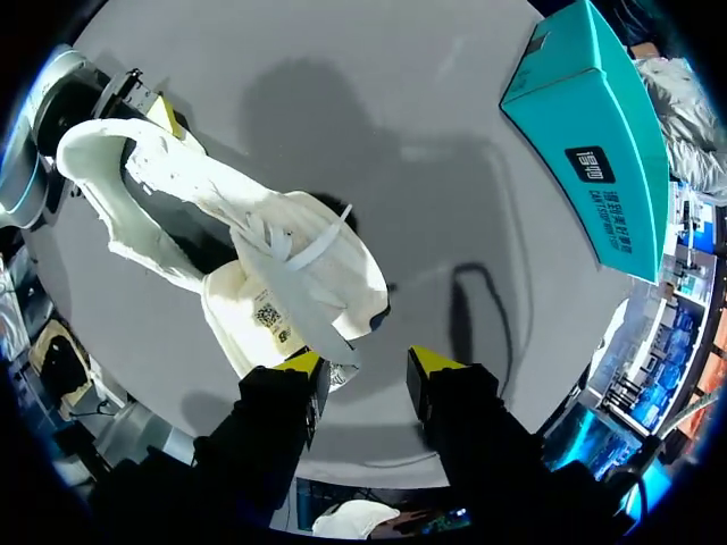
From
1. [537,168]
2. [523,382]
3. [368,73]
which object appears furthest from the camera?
[523,382]

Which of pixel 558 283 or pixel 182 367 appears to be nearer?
pixel 182 367

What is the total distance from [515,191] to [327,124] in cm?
21.1

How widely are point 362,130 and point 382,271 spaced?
0.13 metres

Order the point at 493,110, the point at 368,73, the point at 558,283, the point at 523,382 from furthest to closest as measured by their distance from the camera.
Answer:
1. the point at 523,382
2. the point at 558,283
3. the point at 493,110
4. the point at 368,73

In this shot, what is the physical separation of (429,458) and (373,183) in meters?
0.45

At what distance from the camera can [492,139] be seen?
0.21 m

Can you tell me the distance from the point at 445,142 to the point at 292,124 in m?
0.14

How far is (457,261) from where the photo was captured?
0.23 meters

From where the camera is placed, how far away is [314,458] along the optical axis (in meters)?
0.27

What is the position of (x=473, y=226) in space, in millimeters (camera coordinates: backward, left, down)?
(-229, -107, -36)

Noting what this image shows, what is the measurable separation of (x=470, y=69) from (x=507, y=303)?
0.28m

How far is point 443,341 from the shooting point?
0.25 metres

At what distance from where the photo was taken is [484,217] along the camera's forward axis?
22.9 centimetres

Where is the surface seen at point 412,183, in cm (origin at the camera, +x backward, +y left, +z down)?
(-20.9, -4.0, -7.1)

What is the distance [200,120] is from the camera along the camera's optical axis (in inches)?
6.23

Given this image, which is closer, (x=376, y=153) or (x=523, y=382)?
(x=376, y=153)

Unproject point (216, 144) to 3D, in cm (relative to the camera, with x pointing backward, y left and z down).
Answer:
(-16.9, 13.8, -10.6)

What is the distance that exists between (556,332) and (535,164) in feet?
0.90

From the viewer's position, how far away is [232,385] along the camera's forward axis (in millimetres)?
220

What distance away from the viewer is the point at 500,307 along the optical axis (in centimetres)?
26.0

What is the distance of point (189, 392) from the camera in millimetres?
211

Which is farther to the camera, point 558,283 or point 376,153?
point 558,283
